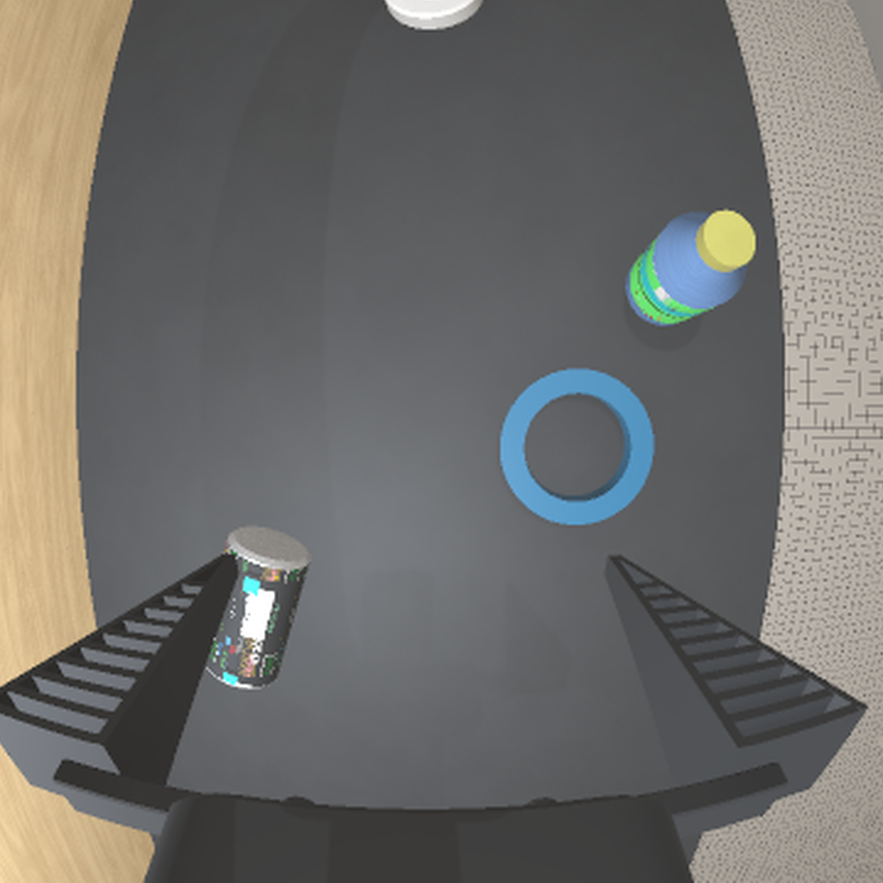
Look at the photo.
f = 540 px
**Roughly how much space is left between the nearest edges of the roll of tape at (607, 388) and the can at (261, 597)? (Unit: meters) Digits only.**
0.161

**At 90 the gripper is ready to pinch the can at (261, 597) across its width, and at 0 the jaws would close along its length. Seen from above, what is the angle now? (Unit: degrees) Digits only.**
72

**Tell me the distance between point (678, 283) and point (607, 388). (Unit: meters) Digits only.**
0.102

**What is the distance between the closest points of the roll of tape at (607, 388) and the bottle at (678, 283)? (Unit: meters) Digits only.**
0.052

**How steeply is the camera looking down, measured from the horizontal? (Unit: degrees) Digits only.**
81

